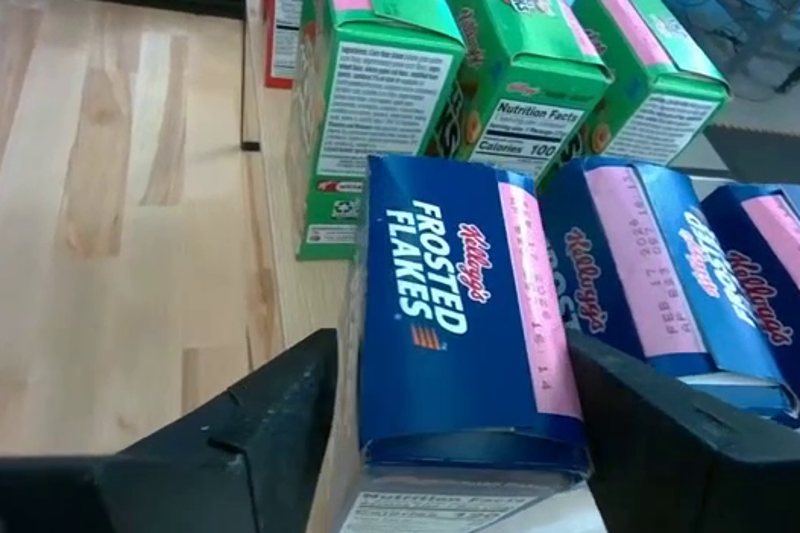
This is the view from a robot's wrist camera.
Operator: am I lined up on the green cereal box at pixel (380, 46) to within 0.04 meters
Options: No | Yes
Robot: No
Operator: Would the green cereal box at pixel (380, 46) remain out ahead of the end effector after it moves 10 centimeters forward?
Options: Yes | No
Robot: No
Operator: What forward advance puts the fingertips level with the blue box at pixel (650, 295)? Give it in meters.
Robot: 0.008 meters
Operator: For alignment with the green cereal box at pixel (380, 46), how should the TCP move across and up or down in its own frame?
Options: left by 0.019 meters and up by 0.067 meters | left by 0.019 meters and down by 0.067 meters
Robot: left by 0.019 meters and up by 0.067 meters
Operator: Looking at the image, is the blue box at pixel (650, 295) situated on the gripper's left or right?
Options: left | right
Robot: right
